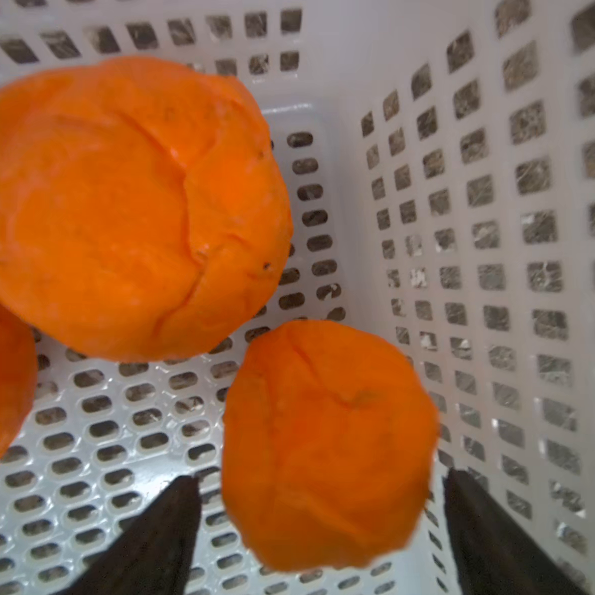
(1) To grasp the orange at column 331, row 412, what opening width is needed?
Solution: 55mm
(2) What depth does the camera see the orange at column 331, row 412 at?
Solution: 85mm
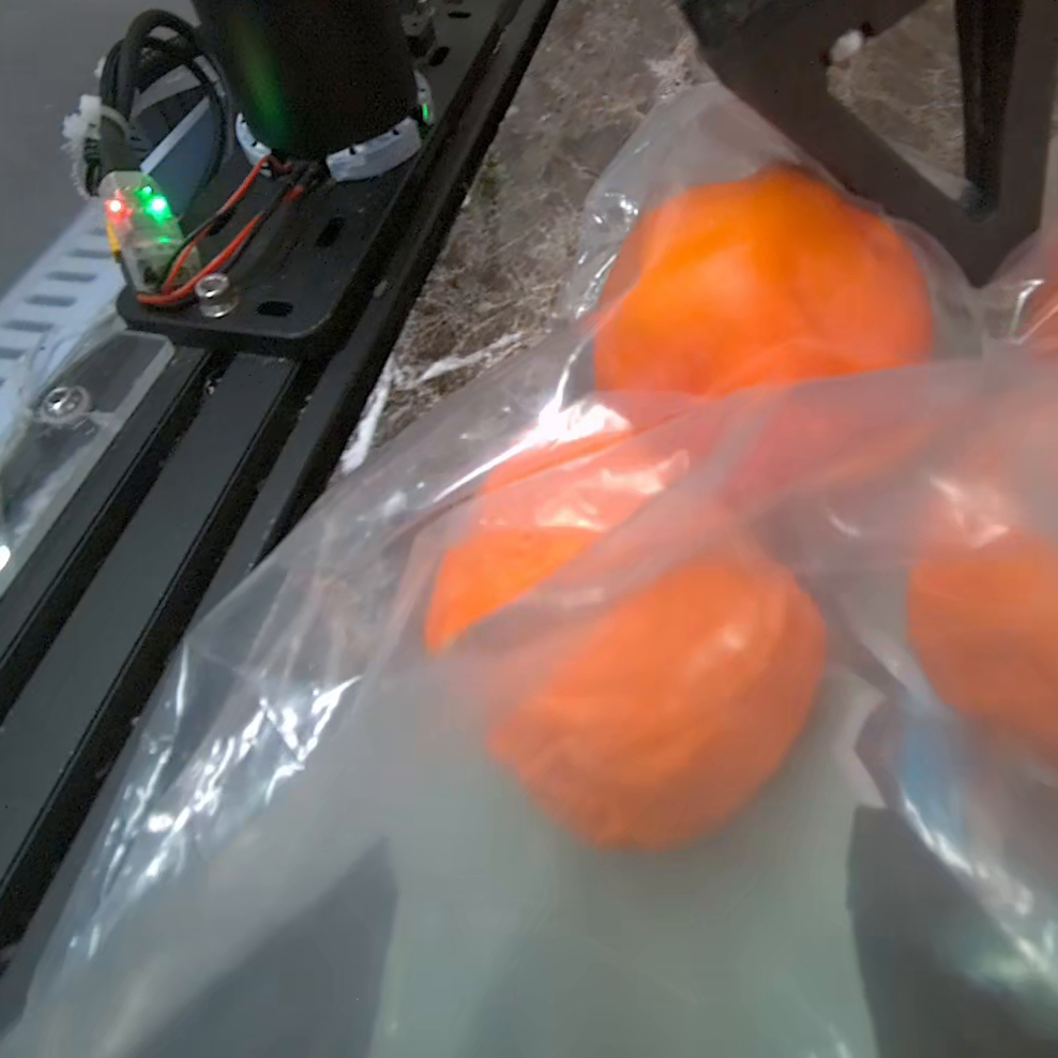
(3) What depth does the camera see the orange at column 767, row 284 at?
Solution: 137mm
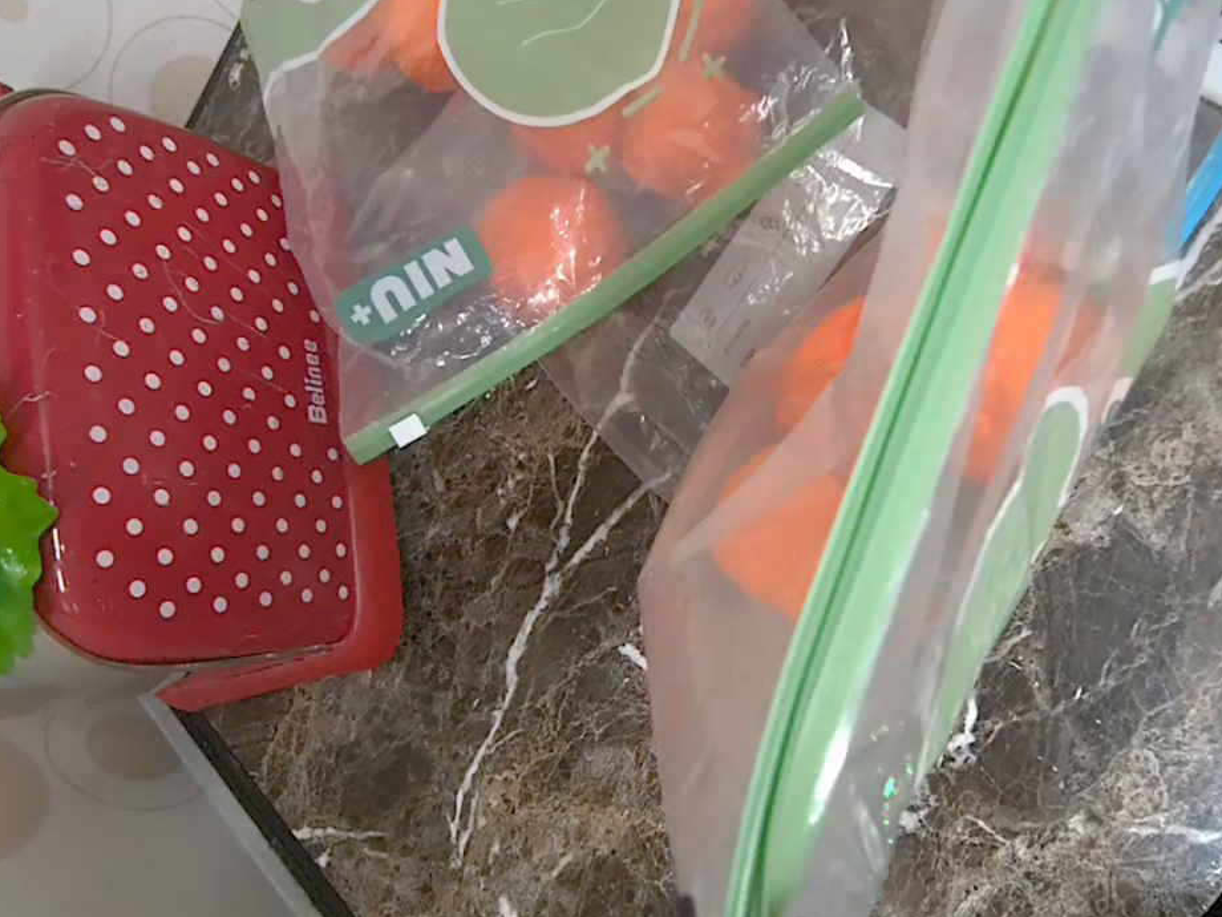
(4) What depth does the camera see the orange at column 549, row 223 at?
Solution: 388mm
